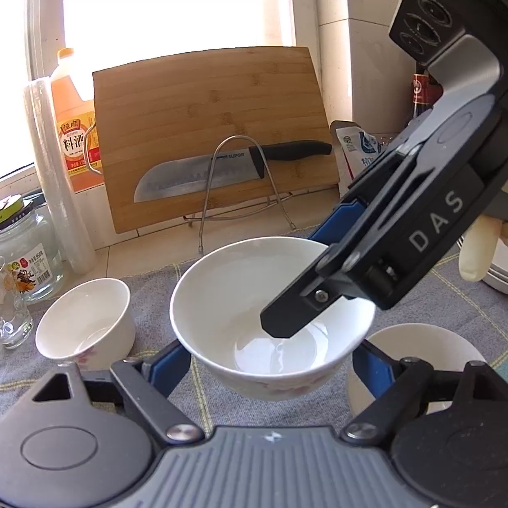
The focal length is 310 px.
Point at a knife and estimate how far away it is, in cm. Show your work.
Pixel: (227, 168)
Edges: (228, 151), (234, 184)
Size in pixels = √((234 − 228)² + (184 − 151)²) = 34 px
Actual size ≈ 4.8 cm
Depth = focal length × actual size / size in pixels = 310 × 4.8 / 34 = 43.8 cm
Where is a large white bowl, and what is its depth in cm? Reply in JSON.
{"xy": [235, 295], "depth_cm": 18.8}
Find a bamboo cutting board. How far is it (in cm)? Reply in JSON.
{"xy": [211, 131], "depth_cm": 40.5}
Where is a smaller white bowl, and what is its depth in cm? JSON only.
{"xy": [84, 319], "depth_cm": 28.8}
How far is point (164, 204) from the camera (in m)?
0.400
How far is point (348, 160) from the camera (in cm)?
51.5
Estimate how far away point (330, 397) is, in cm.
23.3
